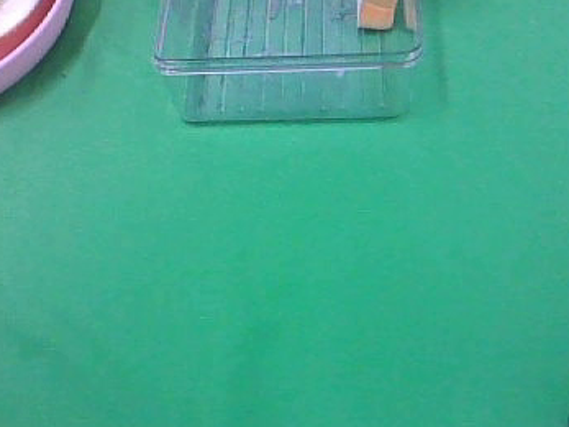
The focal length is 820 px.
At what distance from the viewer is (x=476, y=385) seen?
33.8 cm

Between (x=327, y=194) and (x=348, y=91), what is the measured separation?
0.174 feet

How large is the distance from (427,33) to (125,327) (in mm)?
233

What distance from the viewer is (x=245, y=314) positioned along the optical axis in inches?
14.30

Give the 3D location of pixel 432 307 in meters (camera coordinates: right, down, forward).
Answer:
(0.064, 0.041, 0.360)

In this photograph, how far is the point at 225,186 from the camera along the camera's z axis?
406mm

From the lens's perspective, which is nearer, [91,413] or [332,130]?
[91,413]

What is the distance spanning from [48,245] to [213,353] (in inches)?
4.05

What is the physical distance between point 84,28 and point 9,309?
0.19m

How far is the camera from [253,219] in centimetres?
39.3

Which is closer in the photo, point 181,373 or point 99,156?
point 181,373

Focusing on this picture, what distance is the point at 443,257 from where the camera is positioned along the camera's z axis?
14.76 inches

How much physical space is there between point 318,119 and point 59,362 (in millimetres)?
177

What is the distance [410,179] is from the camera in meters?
0.40

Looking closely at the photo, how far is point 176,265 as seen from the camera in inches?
14.99

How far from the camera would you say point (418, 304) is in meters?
0.36

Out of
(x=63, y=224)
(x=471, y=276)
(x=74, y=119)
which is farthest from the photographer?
(x=74, y=119)

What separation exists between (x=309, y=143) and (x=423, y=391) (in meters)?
0.14

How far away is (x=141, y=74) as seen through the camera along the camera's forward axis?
45.5 centimetres

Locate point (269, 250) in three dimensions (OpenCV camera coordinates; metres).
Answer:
(-0.007, 0.017, 0.382)

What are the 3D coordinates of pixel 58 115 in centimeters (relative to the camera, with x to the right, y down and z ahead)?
(-12.3, -5.3, 44.1)

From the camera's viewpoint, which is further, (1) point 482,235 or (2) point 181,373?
(1) point 482,235

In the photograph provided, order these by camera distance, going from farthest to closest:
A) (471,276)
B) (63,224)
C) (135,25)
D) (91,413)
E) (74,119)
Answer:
(135,25)
(74,119)
(63,224)
(471,276)
(91,413)
